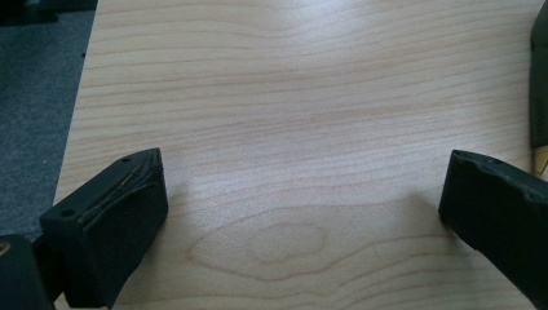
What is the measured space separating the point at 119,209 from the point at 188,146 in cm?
4.4

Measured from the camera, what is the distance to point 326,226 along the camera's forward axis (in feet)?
0.305

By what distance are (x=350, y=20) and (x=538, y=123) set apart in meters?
0.087

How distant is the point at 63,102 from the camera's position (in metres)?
0.860

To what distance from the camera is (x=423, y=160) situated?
0.102 m

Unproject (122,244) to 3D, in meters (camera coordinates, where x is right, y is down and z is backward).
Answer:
(-0.036, 0.021, -0.066)

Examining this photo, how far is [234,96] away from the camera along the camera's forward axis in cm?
11.5

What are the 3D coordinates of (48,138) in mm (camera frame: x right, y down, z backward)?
(-654, -45, -810)

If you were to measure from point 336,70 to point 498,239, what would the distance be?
0.273 feet

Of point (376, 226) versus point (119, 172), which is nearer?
point (119, 172)

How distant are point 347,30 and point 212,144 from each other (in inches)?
3.25

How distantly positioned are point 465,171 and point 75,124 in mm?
134

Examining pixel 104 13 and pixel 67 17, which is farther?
pixel 67 17

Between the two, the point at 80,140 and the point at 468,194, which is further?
the point at 80,140

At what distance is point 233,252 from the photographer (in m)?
0.090

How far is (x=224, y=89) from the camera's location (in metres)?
0.116

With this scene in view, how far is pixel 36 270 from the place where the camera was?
4.8cm

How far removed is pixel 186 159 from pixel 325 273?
6.2 centimetres

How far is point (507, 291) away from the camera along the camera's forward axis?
0.084 m

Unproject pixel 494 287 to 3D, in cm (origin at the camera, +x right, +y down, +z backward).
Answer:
(6.8, 4.1, -8.5)

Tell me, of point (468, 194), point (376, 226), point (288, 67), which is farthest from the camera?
point (288, 67)

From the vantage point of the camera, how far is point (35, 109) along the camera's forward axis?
0.853m

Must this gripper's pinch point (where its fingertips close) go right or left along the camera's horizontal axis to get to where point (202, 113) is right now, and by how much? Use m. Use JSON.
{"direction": "left", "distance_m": 0.039}

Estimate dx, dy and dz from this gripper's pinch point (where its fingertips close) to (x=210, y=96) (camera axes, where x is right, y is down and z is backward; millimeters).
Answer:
(-36, -31, -2)

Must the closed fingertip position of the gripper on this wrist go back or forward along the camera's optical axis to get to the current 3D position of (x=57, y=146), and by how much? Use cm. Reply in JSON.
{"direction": "forward", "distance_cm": 68.6}

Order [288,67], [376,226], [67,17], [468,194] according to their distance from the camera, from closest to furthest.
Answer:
[468,194]
[376,226]
[288,67]
[67,17]

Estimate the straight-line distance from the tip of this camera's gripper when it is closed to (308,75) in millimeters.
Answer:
41
